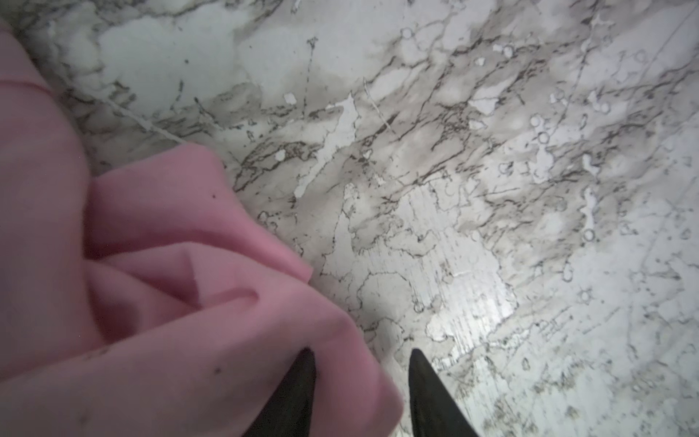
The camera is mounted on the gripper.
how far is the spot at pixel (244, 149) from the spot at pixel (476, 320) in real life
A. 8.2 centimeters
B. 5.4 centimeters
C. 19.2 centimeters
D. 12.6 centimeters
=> D.
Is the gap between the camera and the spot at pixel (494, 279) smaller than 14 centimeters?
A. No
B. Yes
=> B.
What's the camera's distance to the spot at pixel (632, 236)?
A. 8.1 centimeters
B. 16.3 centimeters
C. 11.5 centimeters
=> C.
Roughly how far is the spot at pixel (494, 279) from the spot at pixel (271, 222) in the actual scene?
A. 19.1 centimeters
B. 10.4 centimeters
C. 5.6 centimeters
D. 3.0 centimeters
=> B.
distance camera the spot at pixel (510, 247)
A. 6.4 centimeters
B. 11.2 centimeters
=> B.
